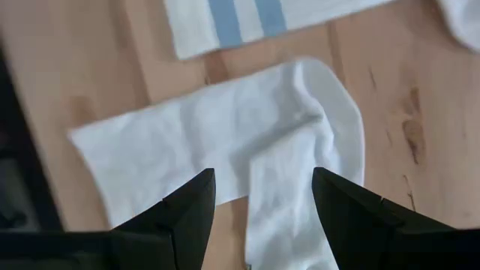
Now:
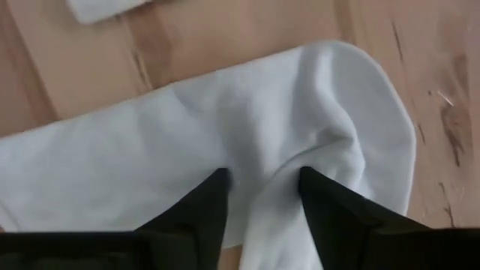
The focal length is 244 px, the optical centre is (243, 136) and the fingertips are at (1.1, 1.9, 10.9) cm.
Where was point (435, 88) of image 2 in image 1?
[398, 109]
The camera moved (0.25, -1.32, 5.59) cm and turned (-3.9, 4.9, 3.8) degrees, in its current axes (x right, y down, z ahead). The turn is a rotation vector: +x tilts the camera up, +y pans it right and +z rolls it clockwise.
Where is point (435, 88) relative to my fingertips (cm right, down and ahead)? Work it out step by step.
Match in image 1: (398, 109)
Lens distortion: small
Without the rotation = (398, 109) rotated by (3.9, -4.9, -3.8) degrees = (369, 85)
Disparity in x = 369 - 435 = -66 px
Pixels from centre = 369 - 243 = 126 px
Depth = (focal length * move right - pixels from centre * move ahead) / disparity = (244 * 0.25 - 126 * 5.59) / (-66) = (61 - 704.34) / (-66) = -643.34 / (-66) = 9.7 cm
Right of the camera = (x - centre x) * depth / focal length = (435 - 243) * 9.7 / 244 = 7.6 cm
Down from the camera = (y - centre y) * depth / focal length = (88 - 136) * 9.7 / 244 = -1.9 cm
From the fingertips = (right, down, depth) - fingertips = (7.6, -1.9, 9.7) - (1.1, 1.9, 10.9) = (6.5, -3.8, -1.2) cm
Is that point where the fingertips would close? no
